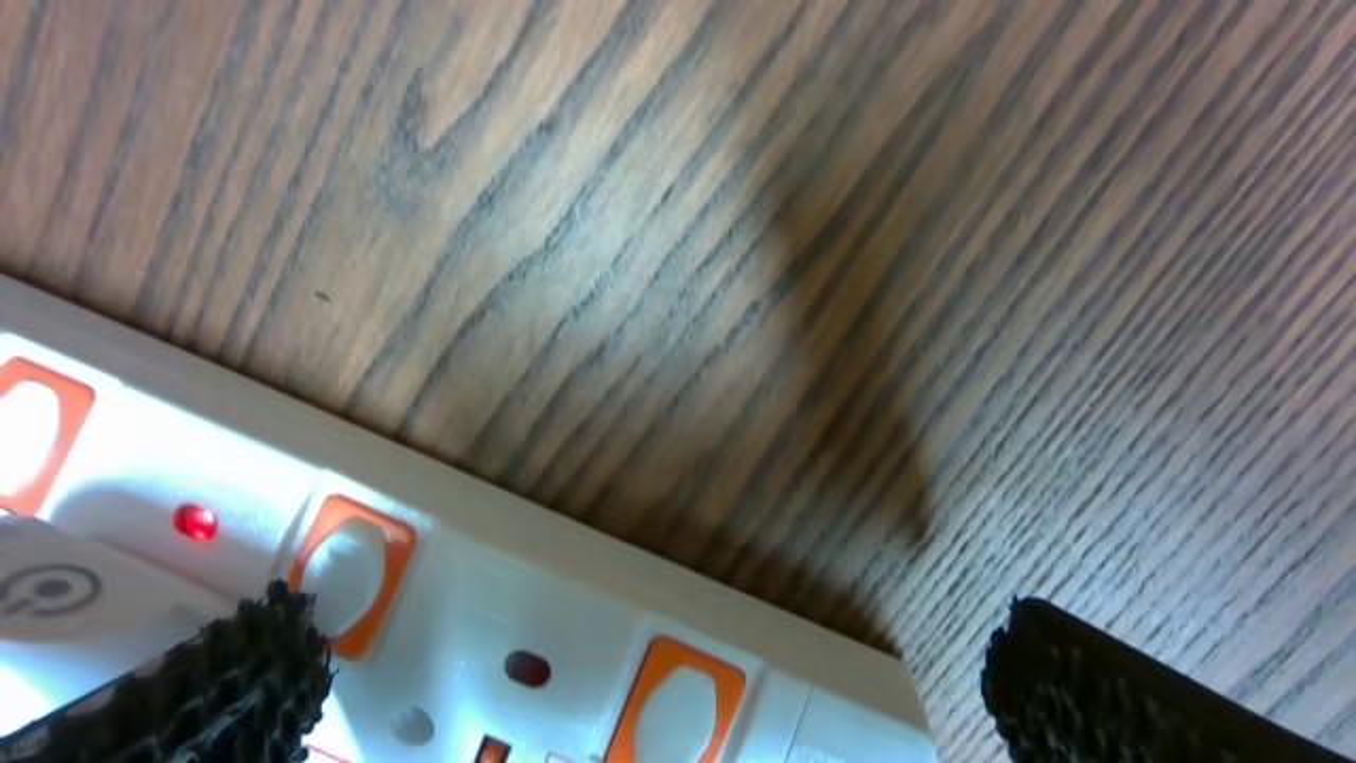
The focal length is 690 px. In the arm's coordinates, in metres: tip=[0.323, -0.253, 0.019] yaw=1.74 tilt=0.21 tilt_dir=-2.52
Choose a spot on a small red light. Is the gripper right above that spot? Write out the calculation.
Small red light: at (193, 520)
Going straight down, the gripper lands at: (679, 578)
Offset right in the picture ≈ -0.073 m
Offset up in the picture ≈ 0.011 m
Picture right, in the arm's axes = (cos(yaw), sin(yaw)) = (cos(1.74), sin(1.74)) = (-0.168, 0.986)
Picture up, in the arm's axes = (-sin(yaw), cos(yaw)) = (-0.986, -0.168)
Move = offset right × picture right + offset up × picture up = -0.073 × (-0.168, 0.986) + 0.011 × (-0.986, -0.168) = (0.001, -0.074) m
Goal = tip + move = (0.323, -0.253) + (0.001, -0.074) = (0.324, -0.327) m
Length of the move = √(0.001² + (-0.074)²) = 0.074 m
Lined up (within 0.02 m)? 0.074 ≥ 0.02, so no
